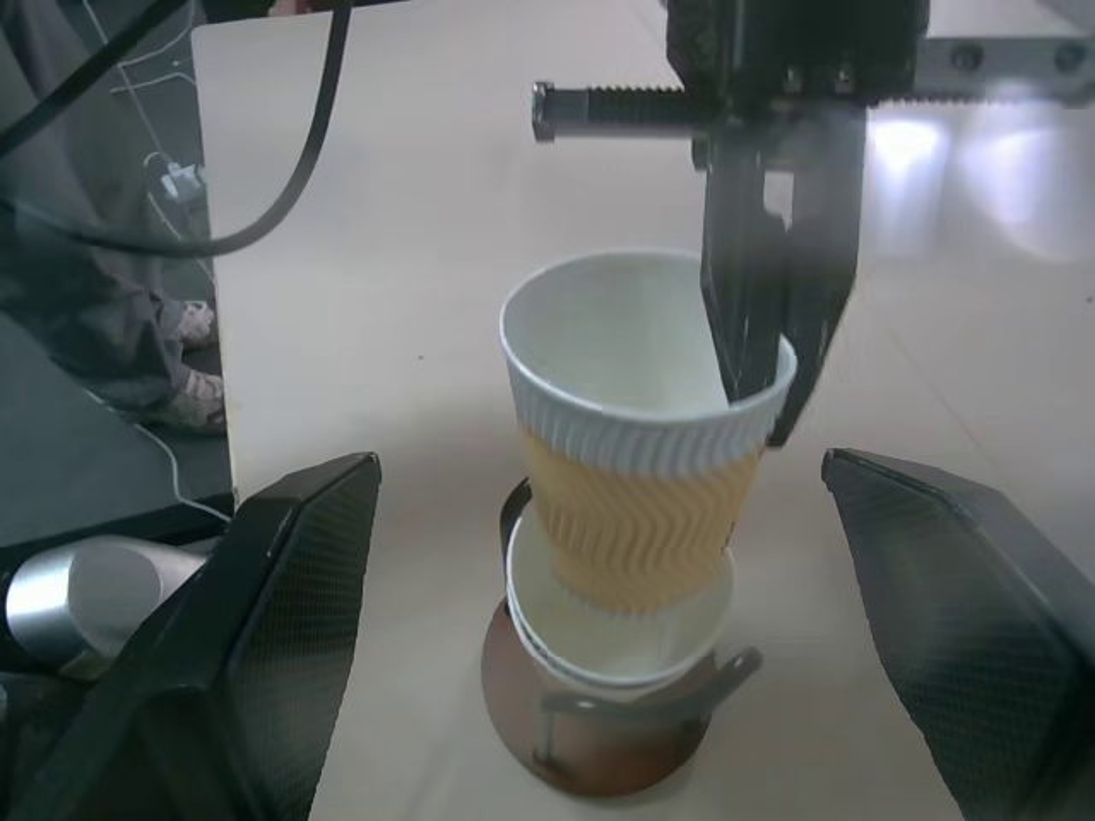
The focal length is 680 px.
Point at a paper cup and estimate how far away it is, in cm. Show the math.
Position in the image: (618, 657)
Endpoints: (507, 587), (716, 639)
Span in the image = sqrt((716 - 507)^2 + (639 - 587)^2) = 215 px
Physical span ≈ 6.6 cm
Depth = focal length * physical span / span in the image = 680 * 6.6 / 215 = 20.9 cm
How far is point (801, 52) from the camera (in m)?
0.137
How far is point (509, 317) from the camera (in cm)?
16.4
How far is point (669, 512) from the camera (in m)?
0.161
